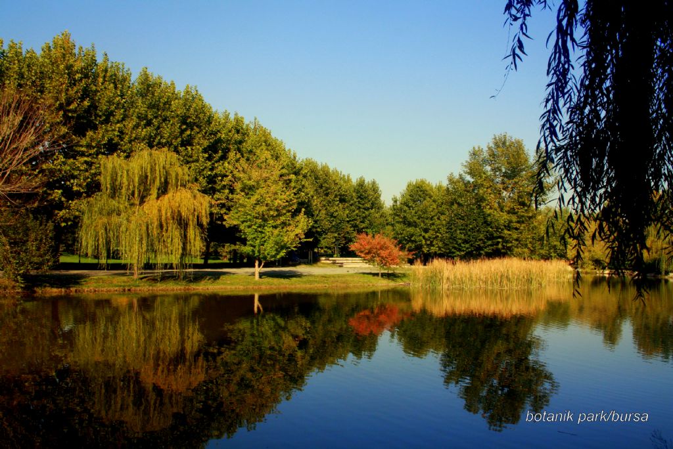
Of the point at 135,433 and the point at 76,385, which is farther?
the point at 76,385

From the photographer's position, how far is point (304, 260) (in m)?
66.0

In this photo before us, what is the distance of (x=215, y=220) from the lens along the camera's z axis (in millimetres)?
43438

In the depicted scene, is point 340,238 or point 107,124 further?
point 340,238

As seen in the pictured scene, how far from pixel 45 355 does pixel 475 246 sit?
44.8 meters

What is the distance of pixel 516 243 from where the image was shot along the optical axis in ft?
171

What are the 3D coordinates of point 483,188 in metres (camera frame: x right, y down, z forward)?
(16.32, -3.98, 55.78)

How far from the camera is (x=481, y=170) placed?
57250mm

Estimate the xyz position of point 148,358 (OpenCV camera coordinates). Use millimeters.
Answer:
(-5713, 4078, 15234)

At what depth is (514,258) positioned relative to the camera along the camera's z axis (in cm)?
4244

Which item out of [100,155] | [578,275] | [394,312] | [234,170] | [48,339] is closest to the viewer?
[578,275]

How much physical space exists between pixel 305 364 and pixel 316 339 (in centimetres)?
361

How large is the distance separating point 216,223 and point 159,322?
23621mm

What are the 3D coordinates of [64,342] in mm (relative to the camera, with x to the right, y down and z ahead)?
(-9209, 3998, 17016)

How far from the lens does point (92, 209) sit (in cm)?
3178

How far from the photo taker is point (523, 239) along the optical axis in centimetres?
5222

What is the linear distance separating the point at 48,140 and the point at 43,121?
1.24m

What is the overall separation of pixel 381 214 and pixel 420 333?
164ft

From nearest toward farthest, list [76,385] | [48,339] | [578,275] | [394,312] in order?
1. [578,275]
2. [76,385]
3. [48,339]
4. [394,312]

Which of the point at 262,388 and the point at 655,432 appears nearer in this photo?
the point at 655,432

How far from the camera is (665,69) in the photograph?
275 inches

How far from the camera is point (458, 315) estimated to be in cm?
2541

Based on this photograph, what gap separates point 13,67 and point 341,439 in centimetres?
3246
